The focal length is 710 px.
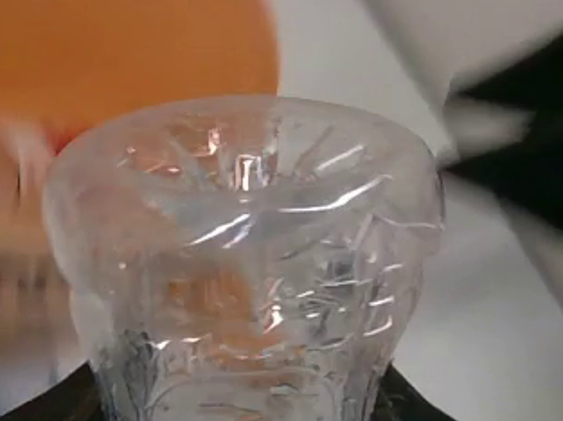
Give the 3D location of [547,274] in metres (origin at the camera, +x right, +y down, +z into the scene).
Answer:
(0.282, 0.068, 0.746)

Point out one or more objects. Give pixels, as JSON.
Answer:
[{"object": "clear plastic bottle", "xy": [241, 306]}]

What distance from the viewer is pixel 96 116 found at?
51.1 centimetres

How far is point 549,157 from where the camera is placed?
1.176ft

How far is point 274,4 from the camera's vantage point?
729 millimetres

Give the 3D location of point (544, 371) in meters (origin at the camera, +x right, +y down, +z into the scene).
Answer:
(0.258, 0.158, 0.681)

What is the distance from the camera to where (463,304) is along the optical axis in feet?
2.197

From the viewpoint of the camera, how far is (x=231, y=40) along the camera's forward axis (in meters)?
0.410

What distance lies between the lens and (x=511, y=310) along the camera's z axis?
69.7 centimetres

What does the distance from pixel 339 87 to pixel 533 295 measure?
290 millimetres

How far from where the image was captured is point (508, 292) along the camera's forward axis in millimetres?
706

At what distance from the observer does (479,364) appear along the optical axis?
646mm
